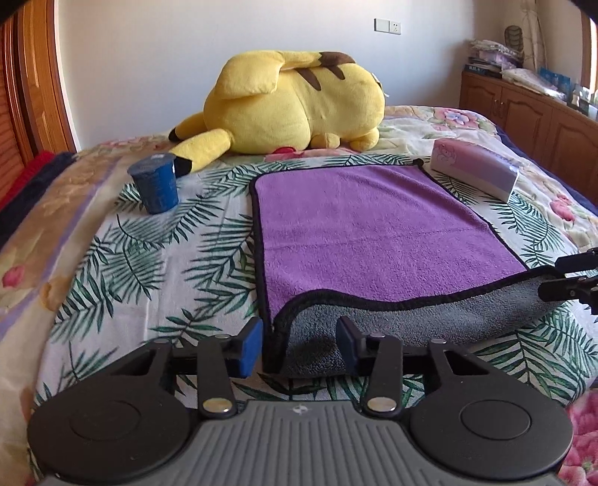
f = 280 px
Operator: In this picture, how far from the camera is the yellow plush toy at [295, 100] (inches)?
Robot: 19.0 in
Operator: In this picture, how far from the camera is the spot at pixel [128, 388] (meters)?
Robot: 0.059 m
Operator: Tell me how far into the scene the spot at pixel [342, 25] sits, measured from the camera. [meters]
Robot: 1.115 m
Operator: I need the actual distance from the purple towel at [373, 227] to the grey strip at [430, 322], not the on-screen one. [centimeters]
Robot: 13.5 cm
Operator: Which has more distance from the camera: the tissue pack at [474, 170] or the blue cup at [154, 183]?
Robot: the tissue pack
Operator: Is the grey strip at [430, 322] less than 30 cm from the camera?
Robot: yep
